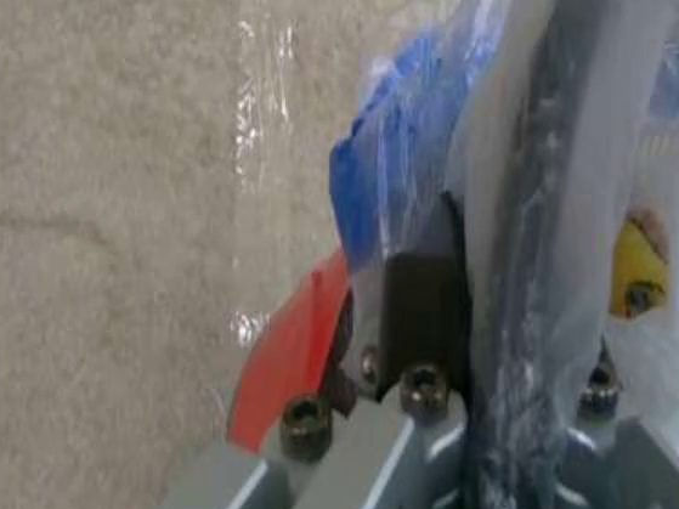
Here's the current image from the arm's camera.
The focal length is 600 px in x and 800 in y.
Of the two, the spot at <182, 349> and the spot at <366, 254>, the one nearest the camera is the spot at <366, 254>.
From the viewpoint, the spot at <462, 134> is farther than the spot at <580, 374> by approximately 1 in.
The estimated depth of the spot at <635, 409> from the camera is 4 in.
